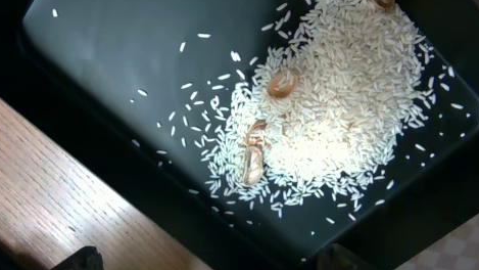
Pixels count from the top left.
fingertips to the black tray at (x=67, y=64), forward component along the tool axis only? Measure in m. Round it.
0.14 m
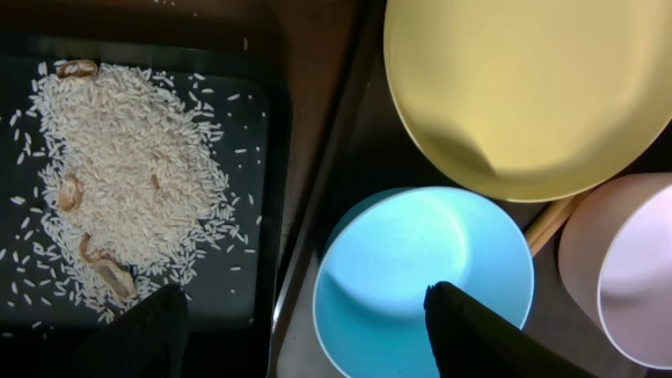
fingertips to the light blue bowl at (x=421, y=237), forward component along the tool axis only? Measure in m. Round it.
0.12 m
